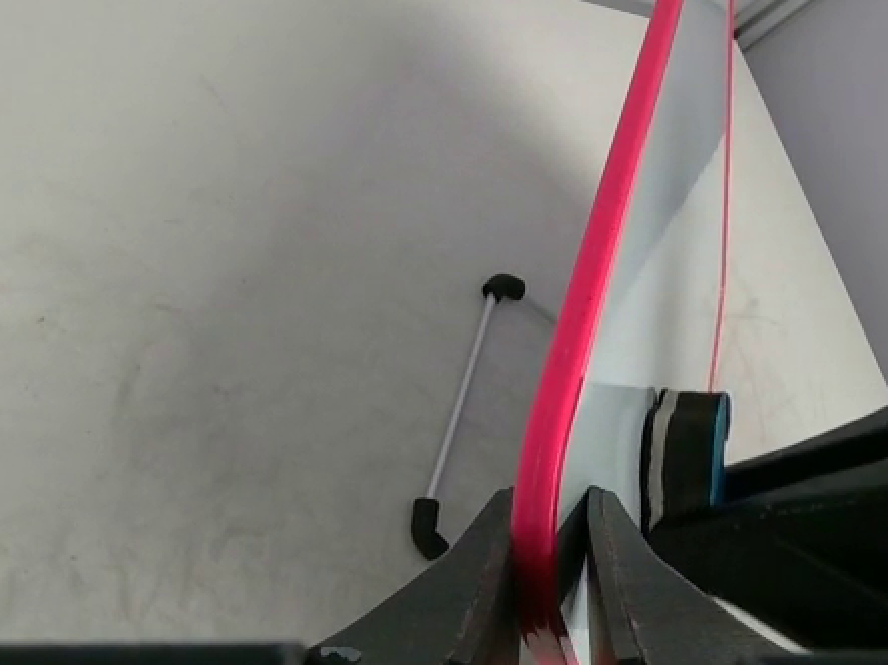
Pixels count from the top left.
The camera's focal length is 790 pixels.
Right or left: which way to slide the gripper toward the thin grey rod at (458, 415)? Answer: left
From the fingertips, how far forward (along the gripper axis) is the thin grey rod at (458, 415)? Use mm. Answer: 152
